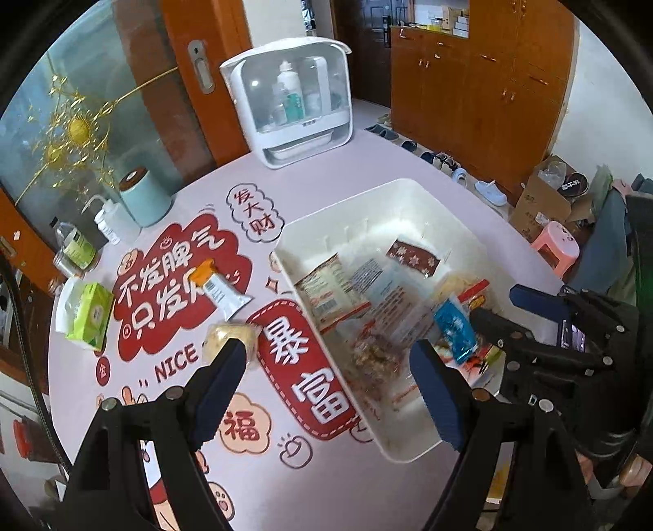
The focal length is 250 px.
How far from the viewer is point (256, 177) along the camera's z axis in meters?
0.566

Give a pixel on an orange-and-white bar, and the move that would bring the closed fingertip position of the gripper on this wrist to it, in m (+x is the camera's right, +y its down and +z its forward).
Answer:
(220, 289), offset (-0.165, -0.015, 0.246)

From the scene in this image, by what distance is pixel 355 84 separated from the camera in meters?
2.540

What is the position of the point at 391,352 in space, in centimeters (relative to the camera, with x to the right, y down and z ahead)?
(6.4, 7.3, 23.1)

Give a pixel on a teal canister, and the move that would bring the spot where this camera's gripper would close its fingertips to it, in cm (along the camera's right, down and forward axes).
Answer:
(142, 195), offset (-43.4, -22.8, 32.9)

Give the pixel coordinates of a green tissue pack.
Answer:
(89, 315)

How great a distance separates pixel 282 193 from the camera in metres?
0.516

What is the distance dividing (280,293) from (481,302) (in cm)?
29.2

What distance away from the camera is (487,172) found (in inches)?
57.80

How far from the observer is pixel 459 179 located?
1.536m

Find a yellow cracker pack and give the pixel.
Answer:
(228, 335)

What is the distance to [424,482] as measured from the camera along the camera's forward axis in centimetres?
21.6

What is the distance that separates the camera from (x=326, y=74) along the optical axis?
0.420 m

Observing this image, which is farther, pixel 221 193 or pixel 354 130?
pixel 354 130

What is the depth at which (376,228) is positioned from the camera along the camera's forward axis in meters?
0.423

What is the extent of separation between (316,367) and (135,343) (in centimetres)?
34.1

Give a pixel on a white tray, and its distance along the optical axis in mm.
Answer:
[407, 192], 381 mm

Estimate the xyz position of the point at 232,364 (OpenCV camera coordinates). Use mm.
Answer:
(-40, 38, 99)

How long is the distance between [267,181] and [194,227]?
19.9 cm

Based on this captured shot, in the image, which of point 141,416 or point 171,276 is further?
point 171,276

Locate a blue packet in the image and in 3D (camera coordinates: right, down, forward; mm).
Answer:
[454,326], at (143, 54, 249)

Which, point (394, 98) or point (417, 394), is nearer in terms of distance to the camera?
point (417, 394)

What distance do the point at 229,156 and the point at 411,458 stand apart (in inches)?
30.83
